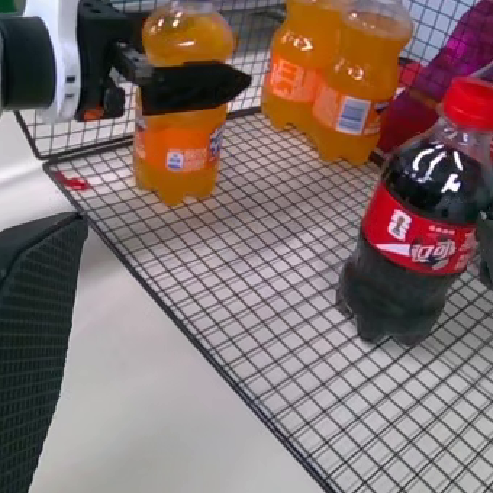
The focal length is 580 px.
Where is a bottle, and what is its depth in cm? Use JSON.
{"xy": [416, 239], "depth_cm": 28.5}
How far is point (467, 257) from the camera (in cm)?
29.8
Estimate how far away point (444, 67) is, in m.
0.478
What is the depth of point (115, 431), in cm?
26.7
